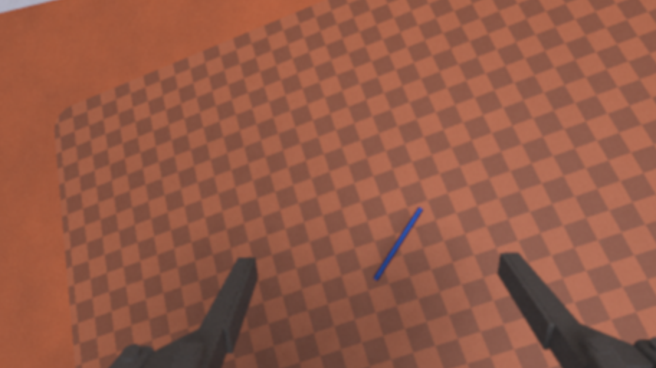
- How far back from the lens is pixel column 146, row 120? Reply in plain English.
- Pixel column 146, row 120 sits about 282 millimetres away.
- What's the camera's distance to pixel column 417, row 89? Reply in plain English.
- 240 millimetres.
- Less than 390 millimetres from the camera: is that where pixel column 41, row 220 is?
- yes
- What is the depth value of pixel column 384, row 283? Reply in plain English.
- Roughly 219 millimetres.
- Depth reading at pixel column 276, row 177? Reply in plain English.
- I'd say 248 millimetres.
- Judging by depth only, is pixel column 49, row 59 nearer to the viewer than pixel column 432, row 84?
- no
- Calculate the distance from pixel column 276, row 177 to pixel column 41, row 220. Reply in plain English.
- I get 185 millimetres.
